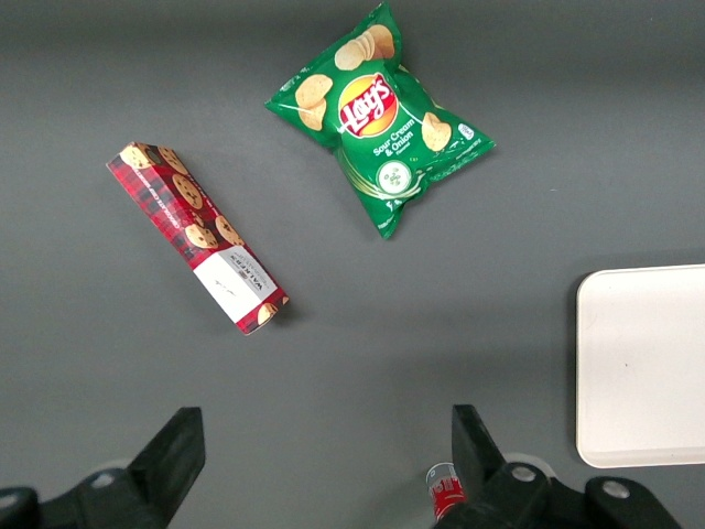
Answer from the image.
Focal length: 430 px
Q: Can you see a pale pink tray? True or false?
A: true
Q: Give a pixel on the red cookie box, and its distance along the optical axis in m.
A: (198, 237), 0.460 m
